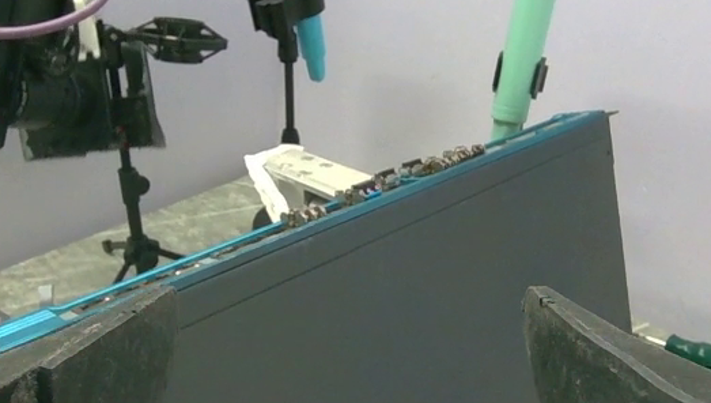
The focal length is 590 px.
Q1. Depth check: which is nearer the camera, point (562, 15) or point (434, 371)?
A1. point (434, 371)

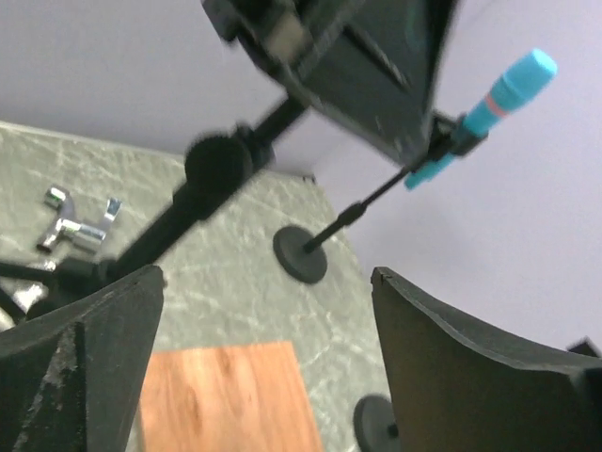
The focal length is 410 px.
Q2. Depth check: which is nearer the camera, point (118, 121) or point (260, 427)?
A2. point (260, 427)

